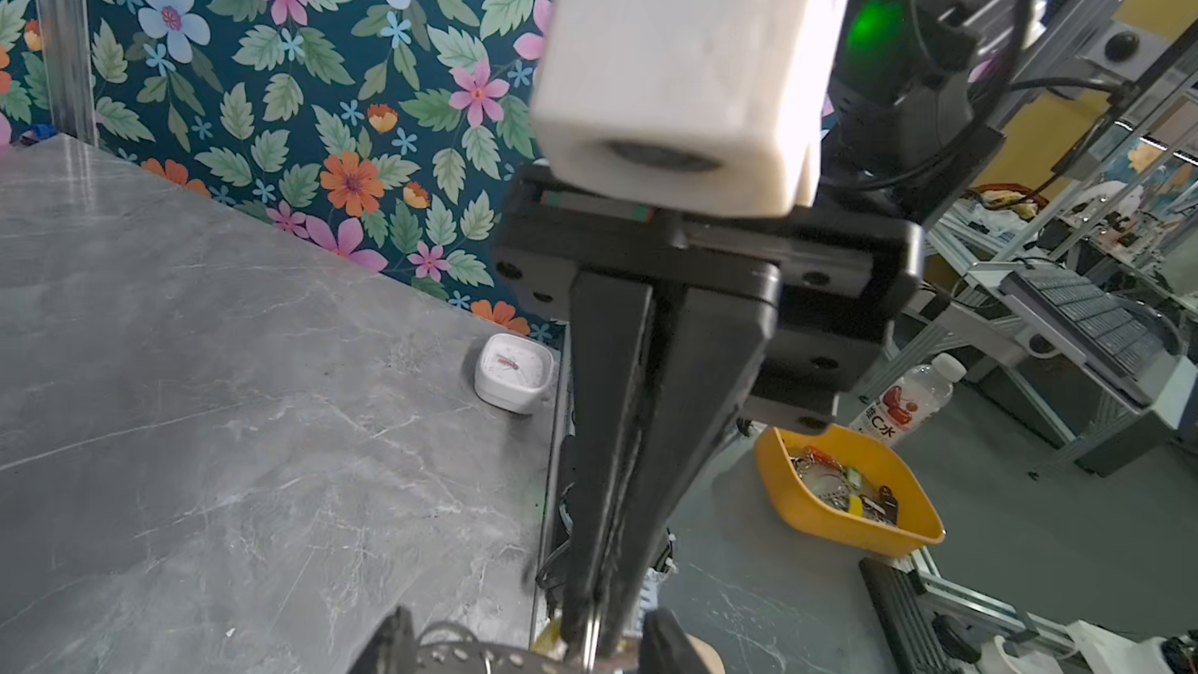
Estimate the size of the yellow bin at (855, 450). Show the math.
Actual size ≈ 26.2 cm
Edges: (758, 461), (935, 511)
Size in pixels = √((935 - 758)² + (511 - 461)²) = 184 px
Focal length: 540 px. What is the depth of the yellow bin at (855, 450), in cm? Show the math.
Depth = focal length · actual size / size in pixels = 540 · 26.2 / 184 = 76.9 cm
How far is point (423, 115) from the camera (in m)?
0.689
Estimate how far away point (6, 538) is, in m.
0.382
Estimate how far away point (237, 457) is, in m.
0.489
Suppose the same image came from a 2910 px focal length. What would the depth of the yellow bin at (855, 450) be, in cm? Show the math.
Depth = focal length · actual size / size in pixels = 2910 · 26.2 / 184 = 414.4 cm
